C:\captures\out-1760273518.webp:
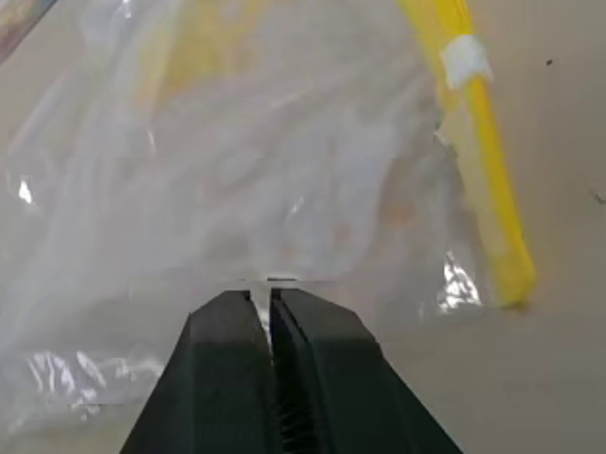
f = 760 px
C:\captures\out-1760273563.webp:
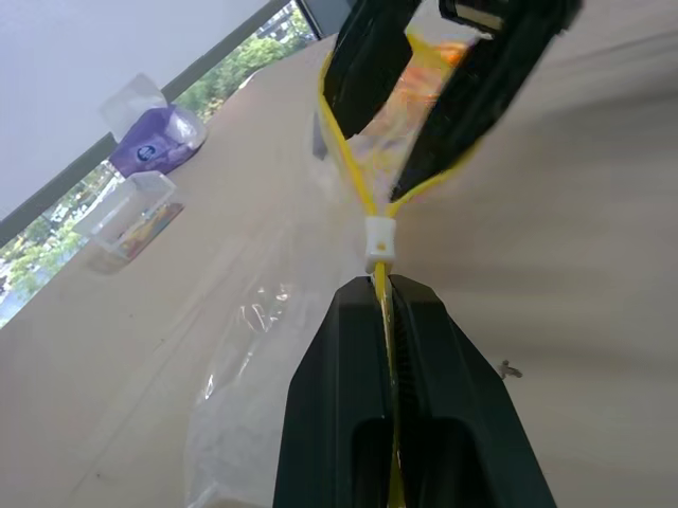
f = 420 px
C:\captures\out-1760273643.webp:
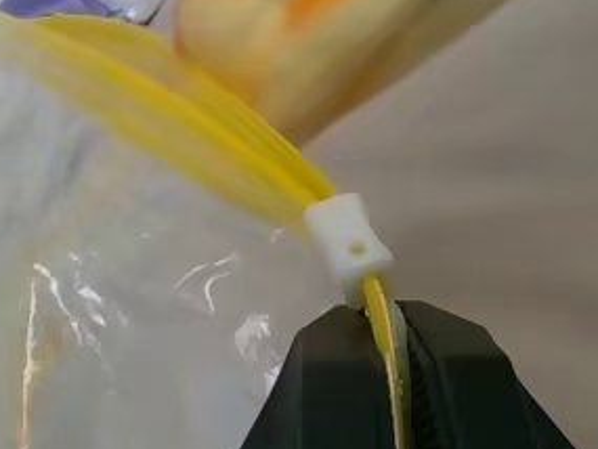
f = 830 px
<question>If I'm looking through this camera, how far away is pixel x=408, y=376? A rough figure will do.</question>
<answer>8 cm.</answer>
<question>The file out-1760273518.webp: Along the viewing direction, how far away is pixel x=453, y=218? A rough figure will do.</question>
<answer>13 cm.</answer>
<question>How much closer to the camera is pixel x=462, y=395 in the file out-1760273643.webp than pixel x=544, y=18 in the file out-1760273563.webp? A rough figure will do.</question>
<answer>4 cm.</answer>
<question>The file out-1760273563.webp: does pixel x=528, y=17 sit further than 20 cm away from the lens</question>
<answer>No.</answer>
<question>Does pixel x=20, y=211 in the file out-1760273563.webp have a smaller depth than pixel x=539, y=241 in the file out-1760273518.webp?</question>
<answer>No.</answer>
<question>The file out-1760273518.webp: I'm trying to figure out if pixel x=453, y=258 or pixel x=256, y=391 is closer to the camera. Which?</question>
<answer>Pixel x=256, y=391.</answer>
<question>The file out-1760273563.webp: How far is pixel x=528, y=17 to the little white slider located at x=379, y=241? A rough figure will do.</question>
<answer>8 cm.</answer>
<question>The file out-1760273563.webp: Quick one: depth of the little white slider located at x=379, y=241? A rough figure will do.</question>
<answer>10 cm.</answer>
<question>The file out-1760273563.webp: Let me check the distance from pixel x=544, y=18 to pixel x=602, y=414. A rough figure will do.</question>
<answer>11 cm.</answer>
